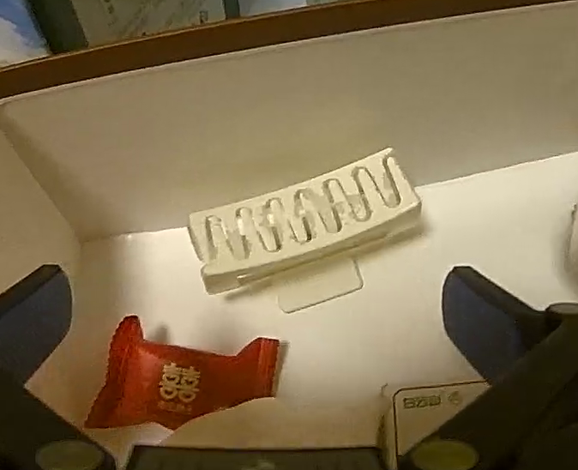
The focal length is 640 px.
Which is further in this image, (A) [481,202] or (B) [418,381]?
(A) [481,202]

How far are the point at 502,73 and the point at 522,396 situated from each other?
0.17 meters

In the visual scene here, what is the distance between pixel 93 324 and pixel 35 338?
0.15 metres

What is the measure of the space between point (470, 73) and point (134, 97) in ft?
0.38

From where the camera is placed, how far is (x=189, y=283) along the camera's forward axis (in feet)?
0.89

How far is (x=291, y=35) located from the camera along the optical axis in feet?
0.62

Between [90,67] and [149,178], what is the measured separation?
65 millimetres

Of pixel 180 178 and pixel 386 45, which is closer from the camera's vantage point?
pixel 386 45

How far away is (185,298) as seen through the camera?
0.880ft

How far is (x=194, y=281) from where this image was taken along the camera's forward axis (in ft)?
0.89

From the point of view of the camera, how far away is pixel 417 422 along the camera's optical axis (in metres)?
0.21

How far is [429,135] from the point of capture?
247 millimetres

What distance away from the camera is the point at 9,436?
6.6 cm

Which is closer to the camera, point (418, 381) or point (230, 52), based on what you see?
point (230, 52)

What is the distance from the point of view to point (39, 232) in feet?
0.74

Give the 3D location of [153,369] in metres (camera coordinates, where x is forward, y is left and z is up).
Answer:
(0.229, 0.049, -0.050)

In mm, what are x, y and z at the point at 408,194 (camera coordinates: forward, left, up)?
(231, -44, 14)
